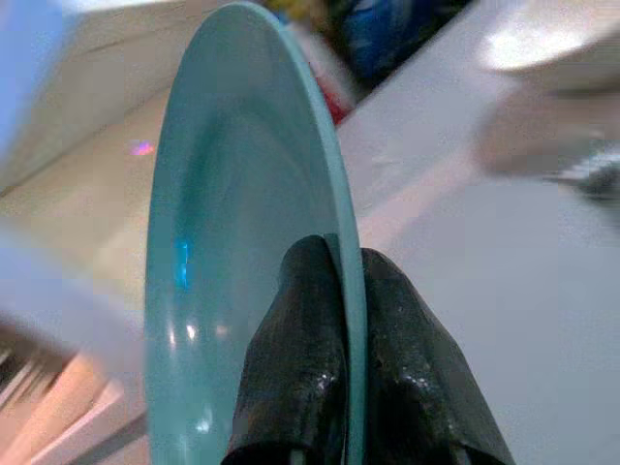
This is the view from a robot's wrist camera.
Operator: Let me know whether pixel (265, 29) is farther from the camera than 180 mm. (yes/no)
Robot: No.
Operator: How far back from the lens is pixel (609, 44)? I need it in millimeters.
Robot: 227 mm.
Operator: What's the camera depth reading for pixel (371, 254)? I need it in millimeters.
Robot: 78 mm.
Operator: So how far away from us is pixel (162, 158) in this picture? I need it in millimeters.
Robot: 206 mm.
